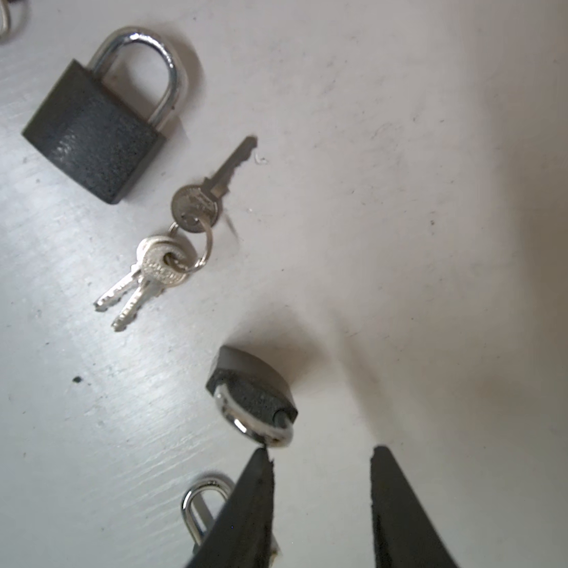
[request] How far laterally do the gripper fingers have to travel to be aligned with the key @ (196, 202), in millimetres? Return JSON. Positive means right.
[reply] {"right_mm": -44}
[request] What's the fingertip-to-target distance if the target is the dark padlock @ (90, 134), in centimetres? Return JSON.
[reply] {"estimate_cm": 11.6}
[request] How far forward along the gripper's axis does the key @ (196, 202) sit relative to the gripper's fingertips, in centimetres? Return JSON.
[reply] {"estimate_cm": 5.9}
